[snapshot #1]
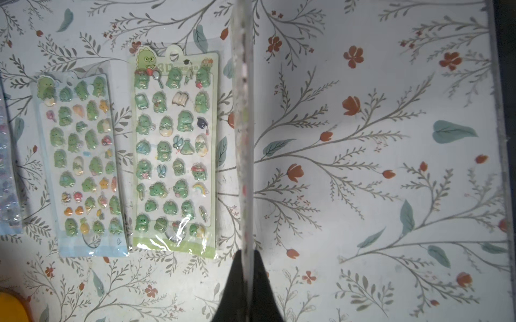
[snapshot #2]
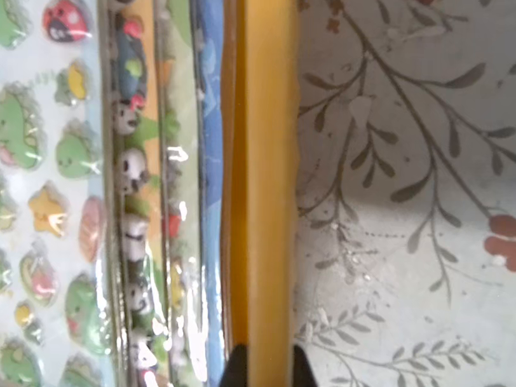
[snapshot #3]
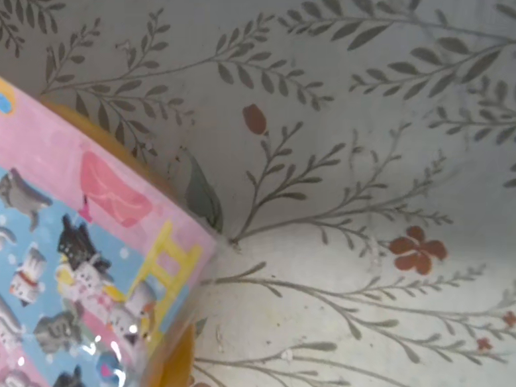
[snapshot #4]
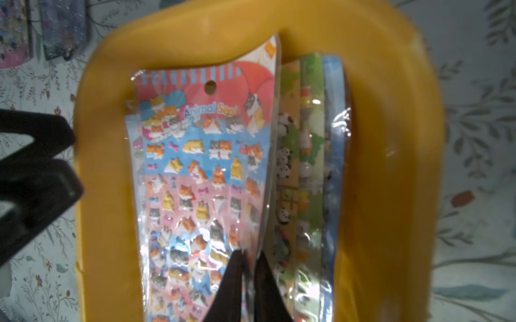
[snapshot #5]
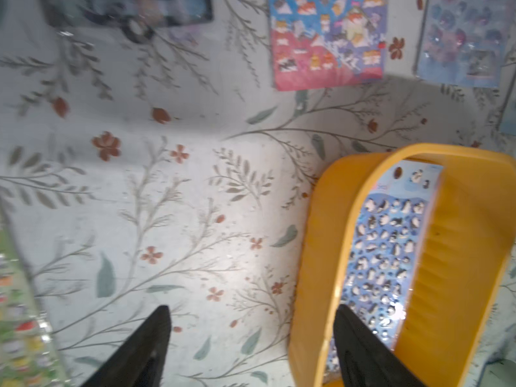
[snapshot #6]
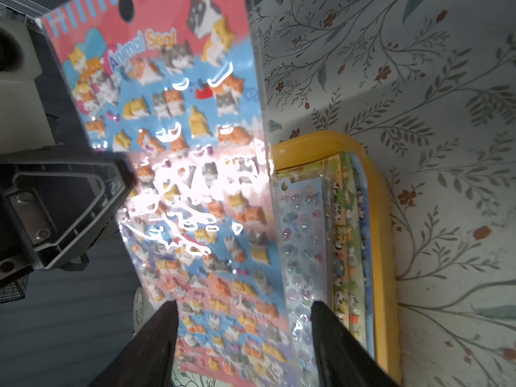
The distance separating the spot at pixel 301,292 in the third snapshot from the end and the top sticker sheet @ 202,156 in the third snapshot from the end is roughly 88 mm.
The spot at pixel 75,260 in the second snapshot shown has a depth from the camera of 137 mm.
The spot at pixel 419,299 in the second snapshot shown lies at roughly 139 mm from the camera.
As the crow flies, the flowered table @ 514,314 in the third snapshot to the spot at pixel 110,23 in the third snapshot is 157 mm.
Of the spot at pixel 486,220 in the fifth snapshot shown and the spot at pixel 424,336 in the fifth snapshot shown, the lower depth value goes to the spot at pixel 486,220 in the fifth snapshot shown.
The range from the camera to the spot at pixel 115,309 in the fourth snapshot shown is 121 mm.
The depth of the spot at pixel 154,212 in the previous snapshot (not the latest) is 157 mm.
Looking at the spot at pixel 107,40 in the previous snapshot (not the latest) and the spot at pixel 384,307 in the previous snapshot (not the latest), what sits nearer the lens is the spot at pixel 107,40 in the previous snapshot (not the latest).
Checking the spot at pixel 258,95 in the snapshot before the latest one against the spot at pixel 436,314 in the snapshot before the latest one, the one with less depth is the spot at pixel 258,95 in the snapshot before the latest one.
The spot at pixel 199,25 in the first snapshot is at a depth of 176 mm.
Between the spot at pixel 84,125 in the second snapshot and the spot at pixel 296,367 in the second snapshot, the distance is 81 mm.
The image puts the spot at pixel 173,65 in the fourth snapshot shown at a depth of 101 mm.
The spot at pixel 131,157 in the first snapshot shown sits 196 mm from the camera.
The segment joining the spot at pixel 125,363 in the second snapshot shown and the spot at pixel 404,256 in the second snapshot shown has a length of 94 mm.
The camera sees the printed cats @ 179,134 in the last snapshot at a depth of 98 mm.
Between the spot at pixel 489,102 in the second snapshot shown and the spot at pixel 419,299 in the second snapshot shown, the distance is 61 mm.
